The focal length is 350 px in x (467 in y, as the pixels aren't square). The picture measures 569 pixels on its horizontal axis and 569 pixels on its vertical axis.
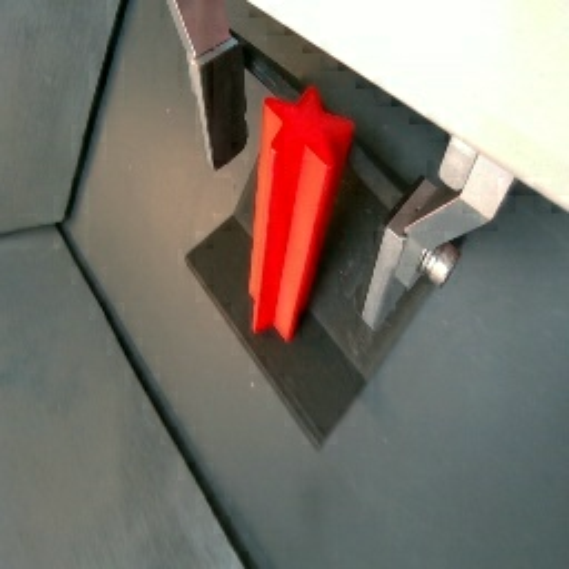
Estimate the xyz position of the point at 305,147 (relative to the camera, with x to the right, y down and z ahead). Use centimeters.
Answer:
(1.0, -3.6, 12.3)

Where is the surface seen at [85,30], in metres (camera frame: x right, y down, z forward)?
(-0.158, -0.157, 0.281)

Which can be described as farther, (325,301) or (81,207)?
(81,207)

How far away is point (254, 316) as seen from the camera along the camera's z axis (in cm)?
19.4

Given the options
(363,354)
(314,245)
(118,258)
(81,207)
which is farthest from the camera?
(81,207)

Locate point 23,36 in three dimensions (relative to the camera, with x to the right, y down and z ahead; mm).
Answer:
(-208, -152, 281)

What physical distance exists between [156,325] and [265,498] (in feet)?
0.46

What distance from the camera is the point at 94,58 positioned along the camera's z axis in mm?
291

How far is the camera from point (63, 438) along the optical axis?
0.936 ft

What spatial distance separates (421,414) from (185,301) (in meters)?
0.18

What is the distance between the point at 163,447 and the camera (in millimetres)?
284

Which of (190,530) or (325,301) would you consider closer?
(325,301)

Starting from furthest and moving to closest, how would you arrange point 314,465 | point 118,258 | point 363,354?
1. point 118,258
2. point 314,465
3. point 363,354

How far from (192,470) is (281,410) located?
4.11 inches

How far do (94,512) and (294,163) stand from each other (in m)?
0.26

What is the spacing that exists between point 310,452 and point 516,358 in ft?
0.41

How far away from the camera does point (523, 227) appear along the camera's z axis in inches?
6.26

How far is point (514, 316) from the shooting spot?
16.4 centimetres

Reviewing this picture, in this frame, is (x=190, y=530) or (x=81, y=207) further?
(x=81, y=207)

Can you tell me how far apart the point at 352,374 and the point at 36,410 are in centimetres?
27.0

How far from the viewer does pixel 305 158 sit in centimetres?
12.5

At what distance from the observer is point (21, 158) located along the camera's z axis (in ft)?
1.06

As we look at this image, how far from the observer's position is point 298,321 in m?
0.21
